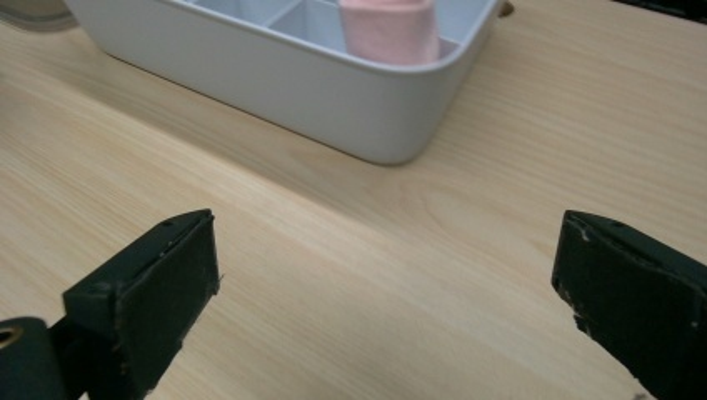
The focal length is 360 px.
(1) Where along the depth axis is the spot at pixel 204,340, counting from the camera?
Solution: Approximately 17.6 cm.
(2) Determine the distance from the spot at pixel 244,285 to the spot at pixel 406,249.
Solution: Approximately 9.1 cm.
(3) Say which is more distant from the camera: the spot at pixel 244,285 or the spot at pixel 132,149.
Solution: The spot at pixel 132,149.
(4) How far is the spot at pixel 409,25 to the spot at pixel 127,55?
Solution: Approximately 22.2 cm.
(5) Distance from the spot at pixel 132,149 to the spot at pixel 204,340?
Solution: Approximately 14.8 cm.
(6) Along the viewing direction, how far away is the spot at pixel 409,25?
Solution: Approximately 23.4 cm.
